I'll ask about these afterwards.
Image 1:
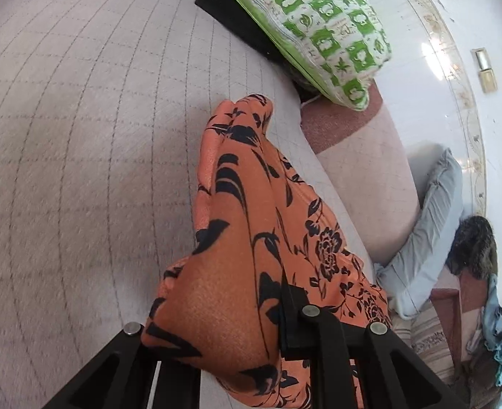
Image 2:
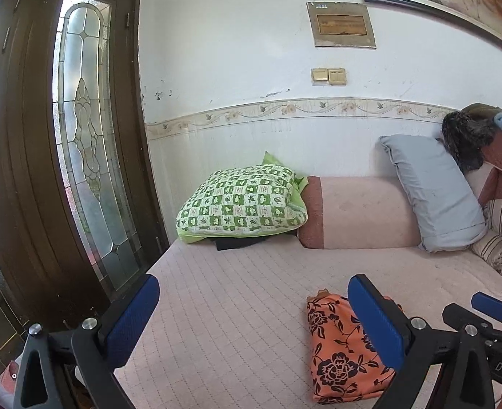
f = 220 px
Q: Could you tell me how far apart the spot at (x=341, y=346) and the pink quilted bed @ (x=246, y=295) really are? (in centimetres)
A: 31.1 centimetres
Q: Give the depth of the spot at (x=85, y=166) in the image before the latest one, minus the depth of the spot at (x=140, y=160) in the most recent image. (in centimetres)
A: -102.2 centimetres
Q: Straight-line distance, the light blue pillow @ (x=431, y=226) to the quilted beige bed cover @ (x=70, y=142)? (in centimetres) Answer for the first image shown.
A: 79.1 centimetres
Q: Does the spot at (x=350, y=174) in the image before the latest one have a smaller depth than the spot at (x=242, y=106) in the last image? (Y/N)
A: Y
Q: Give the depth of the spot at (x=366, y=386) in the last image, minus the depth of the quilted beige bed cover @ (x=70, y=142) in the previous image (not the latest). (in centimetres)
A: 16.1 centimetres
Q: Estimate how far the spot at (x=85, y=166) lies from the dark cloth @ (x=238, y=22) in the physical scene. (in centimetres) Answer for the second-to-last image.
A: 34.8 centimetres
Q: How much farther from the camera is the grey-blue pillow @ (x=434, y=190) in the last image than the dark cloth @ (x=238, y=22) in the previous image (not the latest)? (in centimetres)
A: 35.3 centimetres
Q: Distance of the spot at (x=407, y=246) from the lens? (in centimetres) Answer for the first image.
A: 55.0 centimetres
